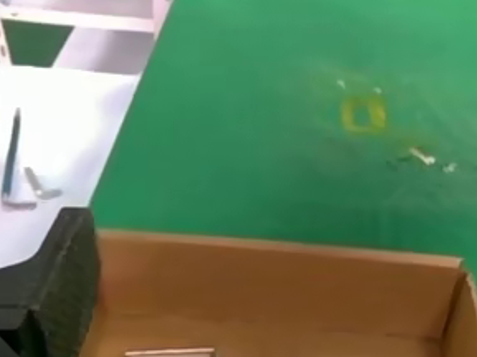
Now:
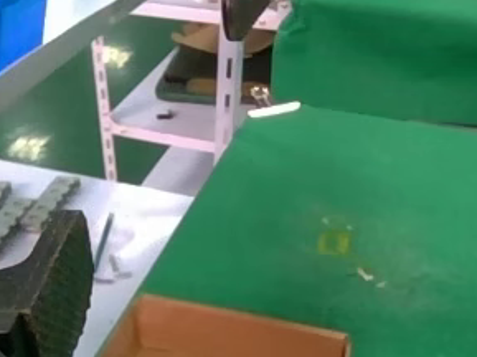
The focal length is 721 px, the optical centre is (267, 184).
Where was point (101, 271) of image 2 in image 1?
[16, 192]
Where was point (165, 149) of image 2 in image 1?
[72, 29]
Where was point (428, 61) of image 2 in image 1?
out of view
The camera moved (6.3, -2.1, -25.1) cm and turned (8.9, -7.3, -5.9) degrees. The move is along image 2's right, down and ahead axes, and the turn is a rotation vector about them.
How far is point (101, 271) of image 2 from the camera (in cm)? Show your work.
Match in image 1: (16, 192)
Lens distortion: small
With the camera's turn undone = (16, 192) rotated by (-8.9, 7.3, 5.9) degrees = (108, 282)
Shift in y = 282 − 271 = 11 px
Pixels from centre = 282 − 184 = 98 px
Depth = (focal length × move down − pixels from centre × move ahead) ÷ shift = (721 × (-2.1) − 98 × (-25.1)) ÷ 11 = (-1514.1 − (-2459.8)) ÷ 11 = 945.7 ÷ 11 = 86.0 cm
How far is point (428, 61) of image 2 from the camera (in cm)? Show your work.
Match in image 1: out of view, so can't triangulate
Depth by eye ≈ 141.1 cm
